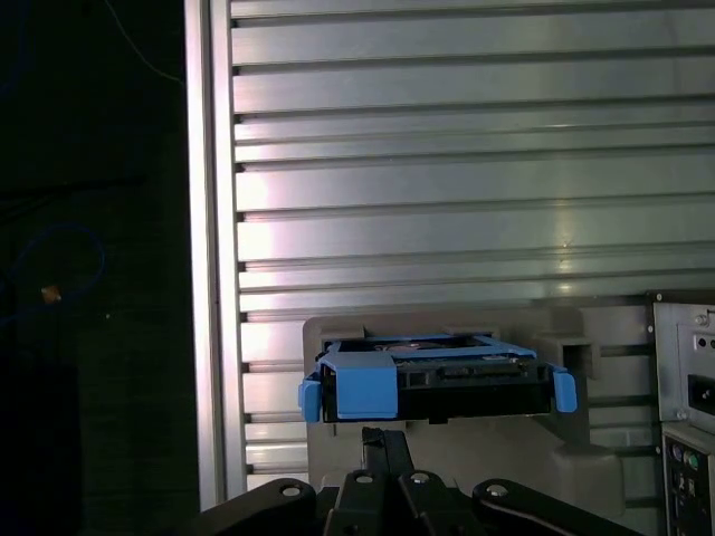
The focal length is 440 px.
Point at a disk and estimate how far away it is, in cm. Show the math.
Location: (447, 381)
Edge pixels: (301, 383), (570, 376)
Apparent span = sqrt((570 - 301)^2 + (383 - 376)^2) = 269 px
Real span ≈ 11.3 cm
Distance from the camera = focal length * real span / apparent span = 440 * 11.3 / 269 = 18.5 cm
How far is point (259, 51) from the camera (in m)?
0.356
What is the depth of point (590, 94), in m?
0.354
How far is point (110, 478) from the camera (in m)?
1.142
